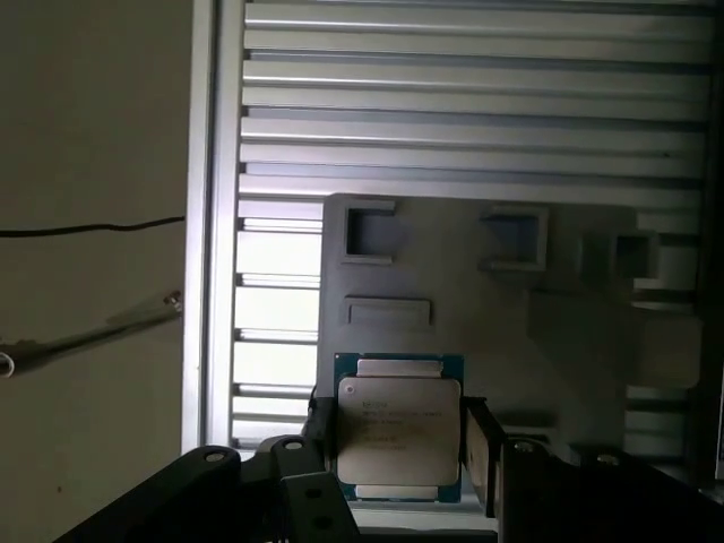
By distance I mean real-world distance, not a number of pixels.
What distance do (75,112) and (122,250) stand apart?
1.230 feet

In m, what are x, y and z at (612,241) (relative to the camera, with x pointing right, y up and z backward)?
(0.151, 0.021, -0.269)

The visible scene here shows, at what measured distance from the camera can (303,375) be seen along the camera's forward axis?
321 millimetres

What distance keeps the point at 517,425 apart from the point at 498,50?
263 mm

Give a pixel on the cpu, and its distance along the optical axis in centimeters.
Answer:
[398,428], 15.4 centimeters

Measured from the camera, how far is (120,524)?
0.265 ft

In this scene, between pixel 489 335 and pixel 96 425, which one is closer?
pixel 489 335

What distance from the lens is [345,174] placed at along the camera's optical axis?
1.033 ft

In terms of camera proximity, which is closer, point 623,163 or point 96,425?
point 623,163

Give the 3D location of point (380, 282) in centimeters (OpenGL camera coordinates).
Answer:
(1.2, -0.4, -30.9)

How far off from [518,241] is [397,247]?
0.082 meters

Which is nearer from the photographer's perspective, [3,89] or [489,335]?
[489,335]

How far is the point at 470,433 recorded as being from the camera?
5.87 inches

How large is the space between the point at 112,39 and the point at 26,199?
1.539ft

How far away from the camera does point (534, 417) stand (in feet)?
1.025

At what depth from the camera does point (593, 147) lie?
0.310 m

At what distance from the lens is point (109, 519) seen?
0.270 ft

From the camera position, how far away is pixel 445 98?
31.1 centimetres
